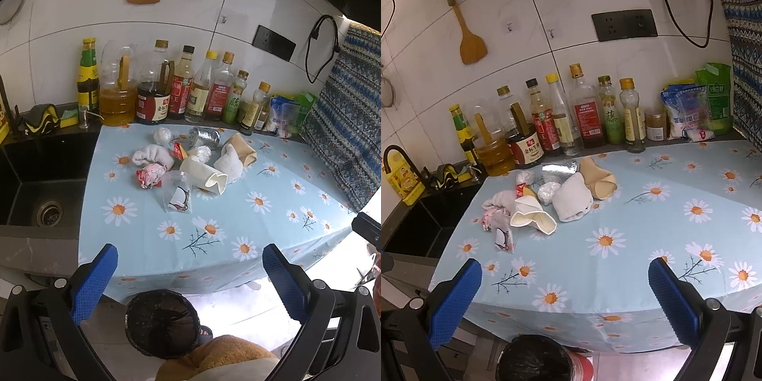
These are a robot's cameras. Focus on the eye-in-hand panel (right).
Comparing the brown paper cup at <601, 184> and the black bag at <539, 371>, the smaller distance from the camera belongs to the brown paper cup.
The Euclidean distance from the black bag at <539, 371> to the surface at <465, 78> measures 40 inches.
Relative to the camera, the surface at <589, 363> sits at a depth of 27 inches.
